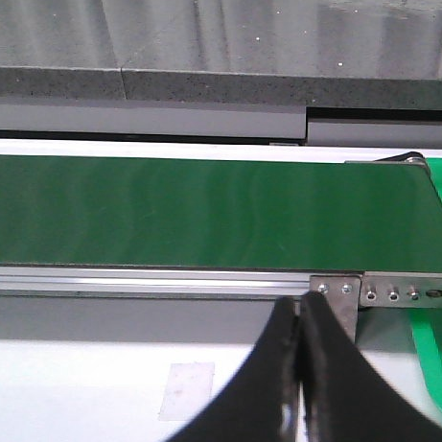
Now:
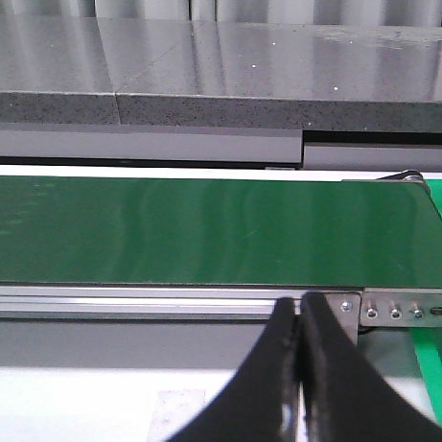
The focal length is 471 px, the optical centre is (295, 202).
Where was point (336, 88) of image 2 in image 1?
[340, 64]
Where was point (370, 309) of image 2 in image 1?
[369, 291]
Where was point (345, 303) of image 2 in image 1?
[346, 285]
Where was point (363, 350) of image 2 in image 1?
[363, 326]
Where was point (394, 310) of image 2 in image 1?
[392, 292]
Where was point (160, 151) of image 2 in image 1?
[165, 127]
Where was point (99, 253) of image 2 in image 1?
[111, 235]
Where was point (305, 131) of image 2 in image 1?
[309, 108]
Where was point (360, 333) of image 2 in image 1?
[360, 310]
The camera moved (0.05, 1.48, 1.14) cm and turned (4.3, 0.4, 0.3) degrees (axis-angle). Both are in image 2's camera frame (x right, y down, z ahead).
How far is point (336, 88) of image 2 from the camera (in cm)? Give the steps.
In image 1: (340, 64)
Lens distortion: small
Without the rotation = (340, 64) rotated by (-4.3, -0.4, -0.3) degrees = (335, 101)
Parallax in y = 101 − 88 = 13 px
Pixels from centre = 101 − 202 = -101 px
Depth = (focal length × move down − pixels from centre × move ahead) / parallax = (471 × 1.48 − (-101) × 1.14) / 13 = (697.08 − (-115.14)) / 13 = 812.22 / 13 = 62.5 cm
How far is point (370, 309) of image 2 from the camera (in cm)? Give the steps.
In image 1: (369, 291)
Lens distortion: small
Without the rotation = (369, 291) rotated by (-4.3, -0.4, -0.3) degrees = (367, 328)
Parallax in y = 328 − 309 = 19 px
Pixels from centre = 328 − 202 = 126 px
Depth = (focal length × move down − pixels from centre × move ahead) / parallax = (471 × 1.48 − 126 × 1.14) / 19 = (697.08 − 143.64) / 19 = 553.44 / 19 = 29.1 cm
